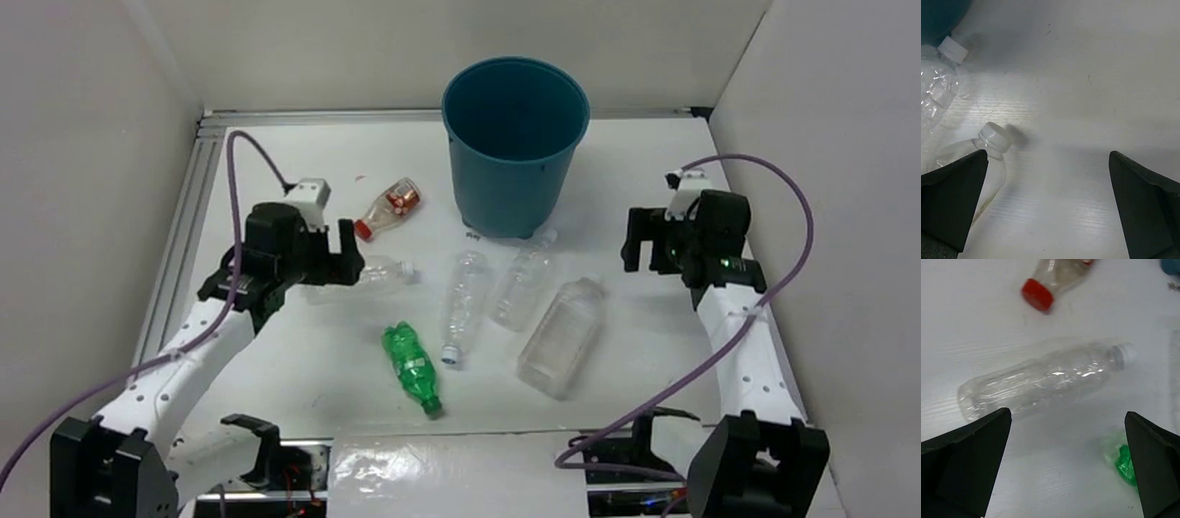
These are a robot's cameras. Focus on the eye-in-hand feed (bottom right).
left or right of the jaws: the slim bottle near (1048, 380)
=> Left
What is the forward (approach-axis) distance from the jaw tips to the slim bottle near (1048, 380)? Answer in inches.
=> 4.2 inches
